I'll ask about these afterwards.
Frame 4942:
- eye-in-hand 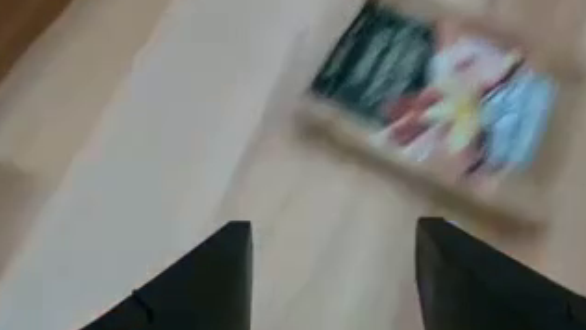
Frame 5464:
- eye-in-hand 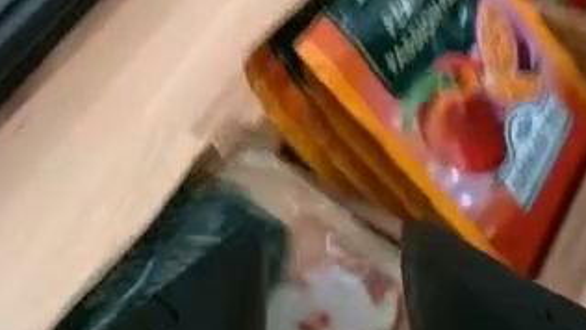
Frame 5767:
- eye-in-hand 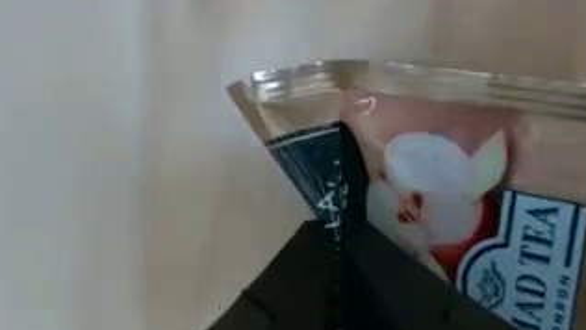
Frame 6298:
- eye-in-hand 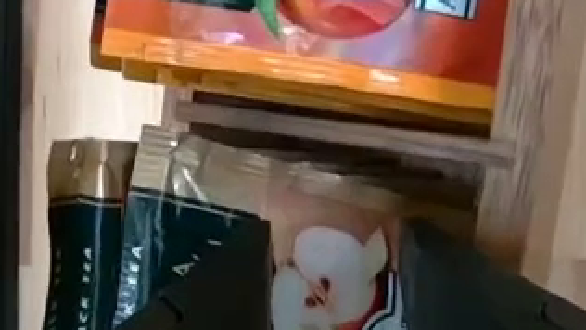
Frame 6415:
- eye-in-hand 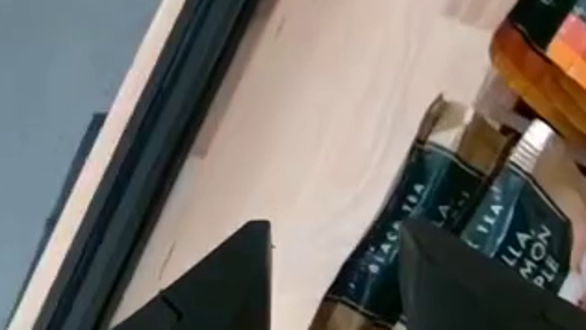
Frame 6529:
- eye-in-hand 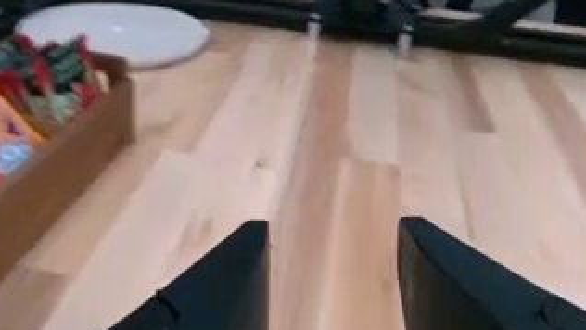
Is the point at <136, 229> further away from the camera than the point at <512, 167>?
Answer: no
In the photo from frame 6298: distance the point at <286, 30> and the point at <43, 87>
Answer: 150 mm
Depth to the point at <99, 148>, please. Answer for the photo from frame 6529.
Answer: 397 mm
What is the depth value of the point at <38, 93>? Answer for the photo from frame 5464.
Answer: 224 mm
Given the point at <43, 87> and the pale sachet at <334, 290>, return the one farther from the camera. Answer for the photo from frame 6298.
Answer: the point at <43, 87>
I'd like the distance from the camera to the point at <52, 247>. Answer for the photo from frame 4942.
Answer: 159 mm
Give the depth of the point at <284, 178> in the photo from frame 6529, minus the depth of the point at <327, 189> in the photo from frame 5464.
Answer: 296 mm
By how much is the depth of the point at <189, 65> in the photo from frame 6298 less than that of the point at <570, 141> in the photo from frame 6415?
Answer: 40 mm
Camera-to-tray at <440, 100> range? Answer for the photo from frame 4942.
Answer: 183 mm
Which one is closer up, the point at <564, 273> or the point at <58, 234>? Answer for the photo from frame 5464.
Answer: the point at <564, 273>
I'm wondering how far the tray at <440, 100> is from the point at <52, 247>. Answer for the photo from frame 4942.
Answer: 119 mm
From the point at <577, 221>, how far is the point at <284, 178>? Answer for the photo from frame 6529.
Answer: 205 mm
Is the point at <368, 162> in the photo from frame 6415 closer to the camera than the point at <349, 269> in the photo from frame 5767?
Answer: no
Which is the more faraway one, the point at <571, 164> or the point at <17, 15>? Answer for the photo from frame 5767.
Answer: the point at <17, 15>
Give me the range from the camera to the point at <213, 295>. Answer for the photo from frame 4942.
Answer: 76 mm
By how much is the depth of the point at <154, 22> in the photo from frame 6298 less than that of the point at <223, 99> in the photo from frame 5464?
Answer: 114 mm
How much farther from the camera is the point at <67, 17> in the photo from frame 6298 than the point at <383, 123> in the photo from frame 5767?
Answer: 121 mm
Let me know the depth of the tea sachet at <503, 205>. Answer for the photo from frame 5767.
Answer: 90 mm
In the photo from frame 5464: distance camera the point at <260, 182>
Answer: 128 mm
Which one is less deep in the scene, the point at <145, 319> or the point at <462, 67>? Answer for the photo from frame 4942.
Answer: the point at <145, 319>
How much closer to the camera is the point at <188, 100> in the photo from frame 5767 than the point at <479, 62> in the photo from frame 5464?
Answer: 34 mm
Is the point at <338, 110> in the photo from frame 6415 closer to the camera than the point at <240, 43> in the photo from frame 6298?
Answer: no
